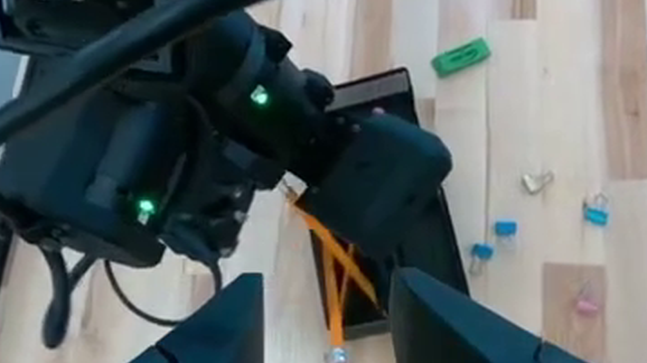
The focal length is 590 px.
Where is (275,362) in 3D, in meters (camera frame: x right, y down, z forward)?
(-0.041, 0.151, 0.481)

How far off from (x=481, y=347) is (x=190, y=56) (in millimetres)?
175

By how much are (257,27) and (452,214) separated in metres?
0.297

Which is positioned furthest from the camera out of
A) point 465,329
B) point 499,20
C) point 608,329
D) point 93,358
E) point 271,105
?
point 499,20

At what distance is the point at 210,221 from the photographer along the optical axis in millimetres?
272

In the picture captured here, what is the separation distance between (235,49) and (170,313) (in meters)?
0.329

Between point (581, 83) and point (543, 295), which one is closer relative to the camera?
point (543, 295)

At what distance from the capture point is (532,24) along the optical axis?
551 millimetres

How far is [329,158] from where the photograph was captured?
11.15 inches

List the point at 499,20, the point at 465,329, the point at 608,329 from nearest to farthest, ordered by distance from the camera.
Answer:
1. the point at 465,329
2. the point at 608,329
3. the point at 499,20

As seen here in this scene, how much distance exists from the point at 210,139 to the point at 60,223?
77mm

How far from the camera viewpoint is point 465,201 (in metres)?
0.505

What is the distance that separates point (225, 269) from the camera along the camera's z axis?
513 mm

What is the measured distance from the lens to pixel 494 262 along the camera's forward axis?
48.5cm

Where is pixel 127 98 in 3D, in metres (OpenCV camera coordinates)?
(-0.072, -0.030, 0.210)

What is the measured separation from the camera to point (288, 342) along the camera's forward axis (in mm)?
486

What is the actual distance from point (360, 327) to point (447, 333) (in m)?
0.405

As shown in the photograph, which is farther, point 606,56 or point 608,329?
point 606,56

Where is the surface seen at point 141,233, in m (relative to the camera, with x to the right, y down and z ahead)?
(-0.070, 0.020, 0.221)

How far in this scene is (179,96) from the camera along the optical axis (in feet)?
0.732

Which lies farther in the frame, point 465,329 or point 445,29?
point 445,29

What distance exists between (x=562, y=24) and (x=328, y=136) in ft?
1.146

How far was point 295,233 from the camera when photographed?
1.693 ft
